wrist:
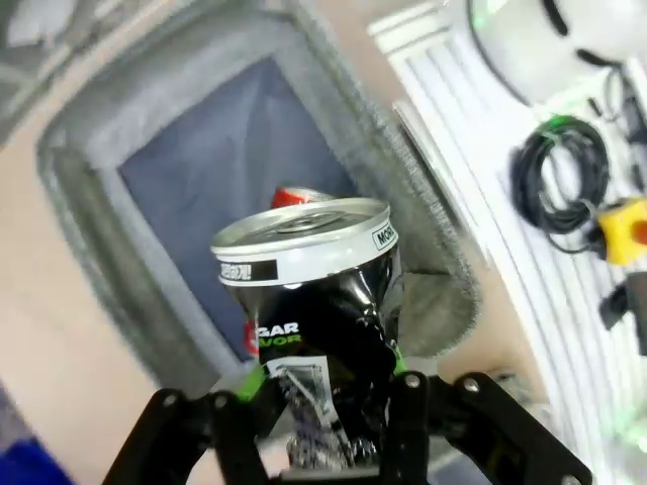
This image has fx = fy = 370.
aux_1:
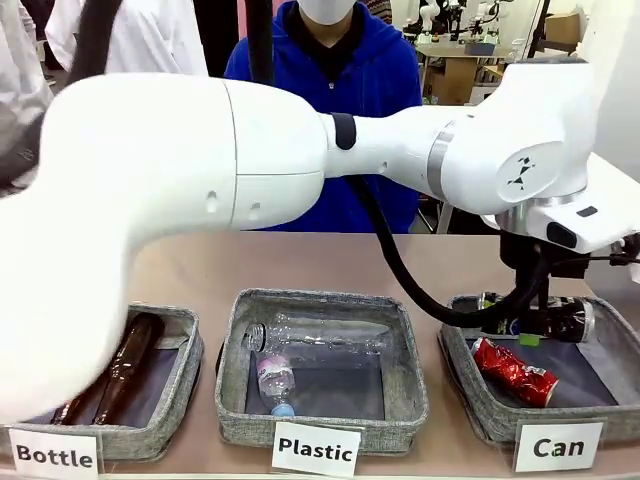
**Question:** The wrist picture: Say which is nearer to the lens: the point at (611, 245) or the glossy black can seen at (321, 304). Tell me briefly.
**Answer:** Going with the glossy black can seen at (321, 304).

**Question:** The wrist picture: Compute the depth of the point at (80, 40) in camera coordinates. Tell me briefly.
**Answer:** Maybe 104.5 cm.

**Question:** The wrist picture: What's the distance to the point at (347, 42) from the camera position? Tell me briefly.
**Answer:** Looks like 27.0 cm.

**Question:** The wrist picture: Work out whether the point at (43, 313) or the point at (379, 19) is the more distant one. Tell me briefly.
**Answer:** The point at (379, 19) is further away.

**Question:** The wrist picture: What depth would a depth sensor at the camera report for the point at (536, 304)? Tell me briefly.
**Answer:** Somewhere near 44.4 cm.

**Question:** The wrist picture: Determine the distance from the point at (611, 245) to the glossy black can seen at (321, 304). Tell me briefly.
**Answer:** My estimate is 48.2 cm.

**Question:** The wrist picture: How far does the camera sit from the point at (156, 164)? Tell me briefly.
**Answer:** Around 28.0 cm.

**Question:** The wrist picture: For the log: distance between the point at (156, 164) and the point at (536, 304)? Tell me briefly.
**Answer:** Best guess: 48.6 cm.

